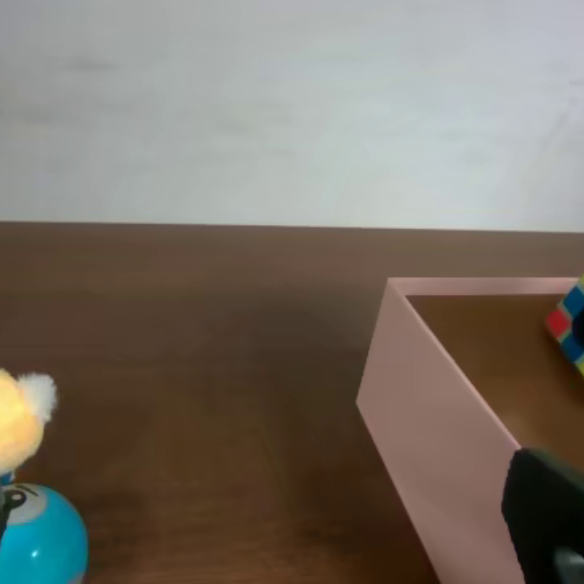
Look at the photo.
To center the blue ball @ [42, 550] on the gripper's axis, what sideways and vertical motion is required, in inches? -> left by 3.4 inches / down by 4.4 inches
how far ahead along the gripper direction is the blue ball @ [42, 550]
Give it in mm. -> ~71 millimetres
